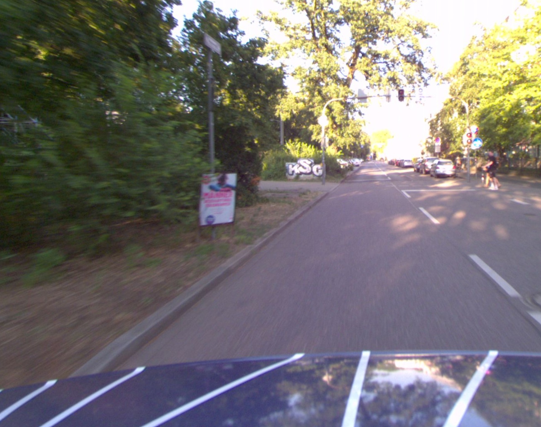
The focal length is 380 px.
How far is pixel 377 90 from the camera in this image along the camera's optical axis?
31.1m

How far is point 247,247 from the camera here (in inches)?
279

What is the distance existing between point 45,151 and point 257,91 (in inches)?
250

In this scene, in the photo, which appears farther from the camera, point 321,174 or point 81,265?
point 321,174

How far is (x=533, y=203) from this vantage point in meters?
11.3

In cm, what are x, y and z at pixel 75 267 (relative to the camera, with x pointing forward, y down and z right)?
(554, 61, -226)

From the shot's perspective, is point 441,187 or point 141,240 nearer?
point 141,240

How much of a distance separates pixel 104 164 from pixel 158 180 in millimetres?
605

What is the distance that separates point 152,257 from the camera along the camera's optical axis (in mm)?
6538

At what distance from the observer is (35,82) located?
4.46 m

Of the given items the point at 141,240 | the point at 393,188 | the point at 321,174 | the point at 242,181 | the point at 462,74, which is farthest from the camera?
the point at 462,74

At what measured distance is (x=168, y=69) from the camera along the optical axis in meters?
7.37

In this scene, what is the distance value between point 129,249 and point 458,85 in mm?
31149

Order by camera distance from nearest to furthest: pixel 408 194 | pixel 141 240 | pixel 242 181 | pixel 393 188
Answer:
pixel 141 240
pixel 242 181
pixel 408 194
pixel 393 188

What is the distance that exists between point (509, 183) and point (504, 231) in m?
14.6

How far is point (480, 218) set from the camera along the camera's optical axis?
30.0 feet

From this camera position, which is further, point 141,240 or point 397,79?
point 397,79

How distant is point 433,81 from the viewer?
104 ft

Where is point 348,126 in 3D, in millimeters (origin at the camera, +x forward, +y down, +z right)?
(33863, -8078, 7386)

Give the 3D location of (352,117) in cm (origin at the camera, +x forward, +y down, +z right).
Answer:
(3362, -883, 767)

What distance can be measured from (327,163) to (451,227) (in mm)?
18479

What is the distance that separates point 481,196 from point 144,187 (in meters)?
13.3

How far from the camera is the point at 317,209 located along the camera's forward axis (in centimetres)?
1299
